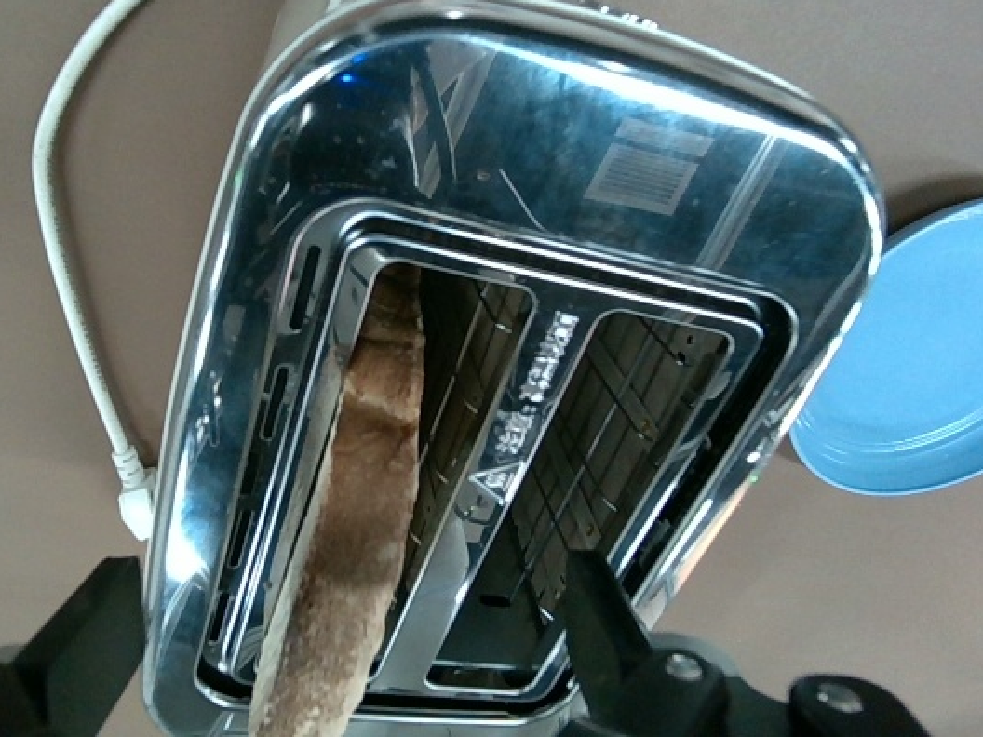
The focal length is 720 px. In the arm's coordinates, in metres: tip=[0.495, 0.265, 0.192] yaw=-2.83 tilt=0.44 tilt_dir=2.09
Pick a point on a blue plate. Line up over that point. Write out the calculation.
Blue plate: pixel (896, 419)
Spot straight below the gripper: (359, 571)
Error right in the picture ≈ 0.333 m
Error up in the picture ≈ -0.151 m (measured parallel to the ground, though from here the point appears above the landing spot)
Picture right, in the arm's axes = (cos(yaw), sin(yaw)) = (cos(-2.83), sin(-2.83)) = (-0.952, -0.307)
Picture up, in the arm's axes = (-sin(yaw), cos(yaw)) = (0.307, -0.952)
Move = error right * picture right + error up * picture up = 0.333 * (-0.952, -0.307) + (-0.151) * (0.307, -0.952) = (-0.363, 0.042) m
Target = tip + move = (0.495, 0.265) + (-0.363, 0.042) = (0.132, 0.307) m
Length of the move = sqrt((-0.363)^2 + 0.042^2) = 0.365 m
Lined up to begin with (within 0.02 m)? 0.365 >= 0.02, so no
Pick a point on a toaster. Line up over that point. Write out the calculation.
Toaster: pixel (635, 224)
Spot straight below the gripper: (359, 571)
Error right in the picture ≈ 0.062 m
Error up in the picture ≈ 0.075 m
Picture right, in the arm's axes = (cos(yaw), sin(yaw)) = (cos(-2.83), sin(-2.83)) = (-0.952, -0.307)
Picture up, in the arm's axes = (-sin(yaw), cos(yaw)) = (0.307, -0.952)
Move = error right * picture right + error up * picture up = 0.062 * (-0.952, -0.307) + 0.075 * (0.307, -0.952) = (-0.036, -0.090) m
Target = tip + move = (0.495, 0.265) + (-0.036, -0.090) = (0.459, 0.175) m
Length of the move = sqrt((-0.036)^2 + (-0.090)^2) = 0.097 m
Lined up to begin with (within 0.02 m)? 0.097 >= 0.02, so no
